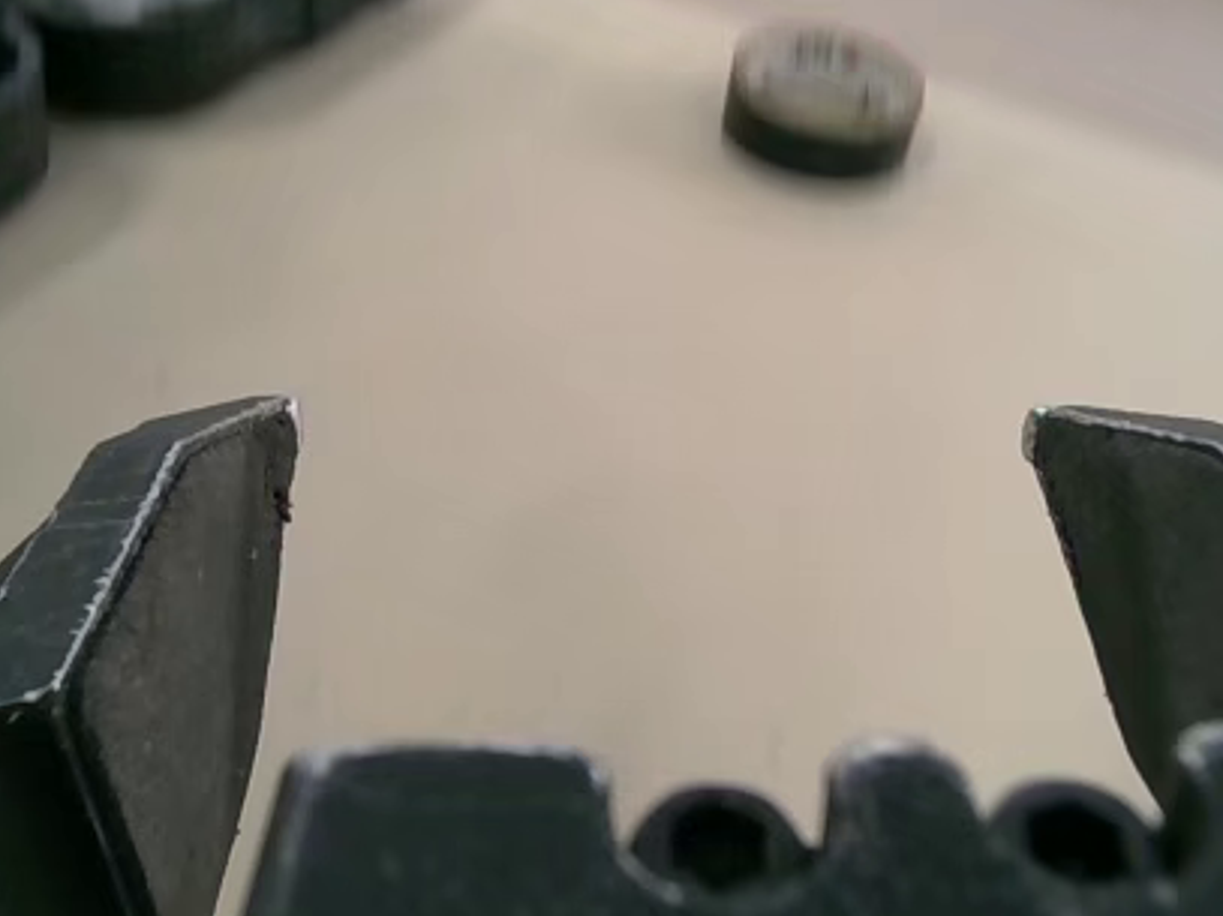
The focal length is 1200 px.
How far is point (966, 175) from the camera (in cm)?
30.1
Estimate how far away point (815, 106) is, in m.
0.291
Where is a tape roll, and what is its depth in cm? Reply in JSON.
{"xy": [824, 100], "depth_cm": 29.5}
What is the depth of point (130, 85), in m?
0.266
